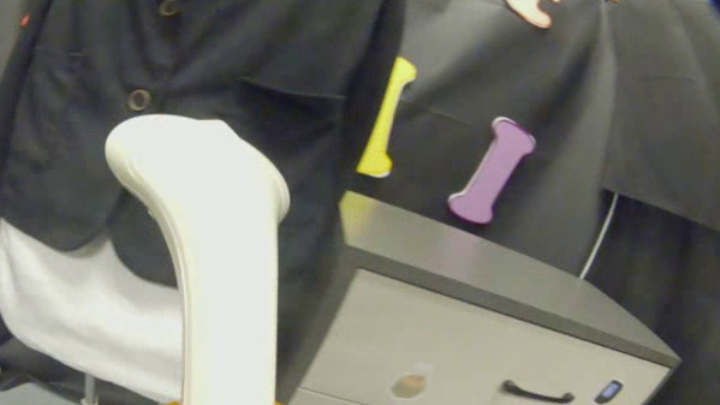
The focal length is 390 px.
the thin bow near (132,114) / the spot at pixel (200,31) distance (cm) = No thin bow in this image
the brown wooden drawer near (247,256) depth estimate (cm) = No brown wooden drawer visible
